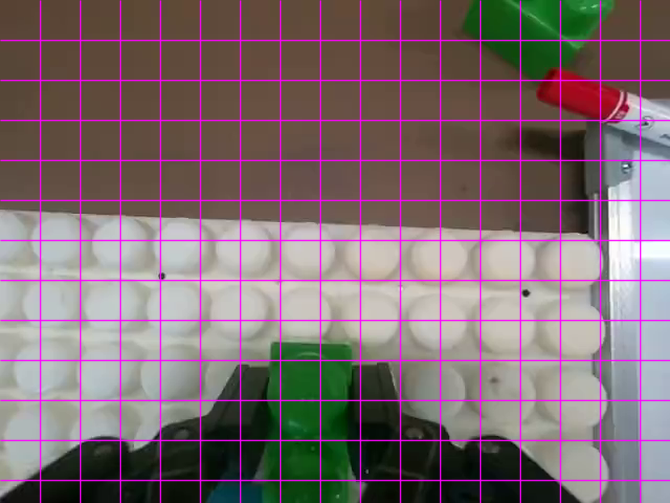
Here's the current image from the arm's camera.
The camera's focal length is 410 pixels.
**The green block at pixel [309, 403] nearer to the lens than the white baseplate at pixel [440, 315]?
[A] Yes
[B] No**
[A]

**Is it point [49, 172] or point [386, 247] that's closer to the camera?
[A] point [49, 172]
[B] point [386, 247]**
[B]

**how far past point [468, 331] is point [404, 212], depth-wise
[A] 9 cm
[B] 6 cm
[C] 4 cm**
[C]

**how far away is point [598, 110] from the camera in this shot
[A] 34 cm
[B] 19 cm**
[B]

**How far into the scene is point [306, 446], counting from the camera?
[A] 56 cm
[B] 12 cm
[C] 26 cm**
[B]

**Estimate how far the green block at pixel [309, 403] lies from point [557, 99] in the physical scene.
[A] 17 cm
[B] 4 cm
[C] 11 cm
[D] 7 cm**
[A]

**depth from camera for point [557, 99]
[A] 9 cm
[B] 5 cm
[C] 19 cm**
[C]

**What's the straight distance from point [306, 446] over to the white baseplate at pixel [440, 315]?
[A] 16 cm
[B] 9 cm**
[B]

